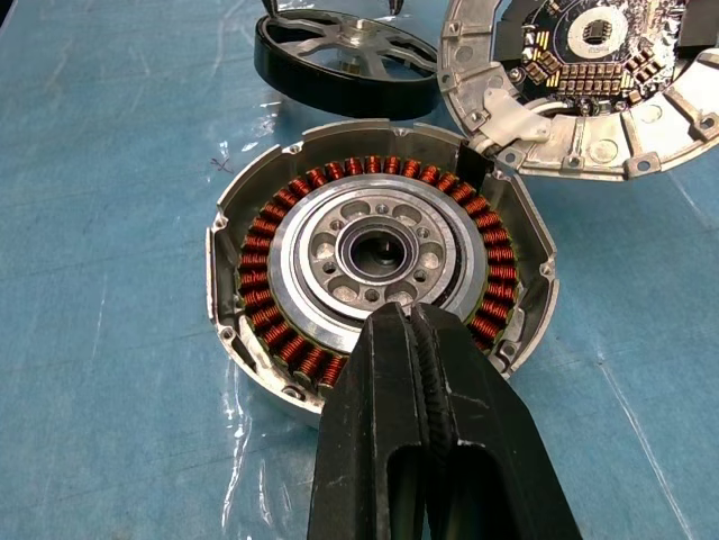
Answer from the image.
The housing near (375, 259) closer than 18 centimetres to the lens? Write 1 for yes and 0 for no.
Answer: 1
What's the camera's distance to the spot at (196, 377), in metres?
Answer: 0.146 metres
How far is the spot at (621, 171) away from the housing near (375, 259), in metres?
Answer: 0.071 metres
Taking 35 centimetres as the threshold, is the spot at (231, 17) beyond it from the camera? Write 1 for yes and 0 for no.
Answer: 0
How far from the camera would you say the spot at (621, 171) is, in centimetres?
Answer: 12.0 centimetres
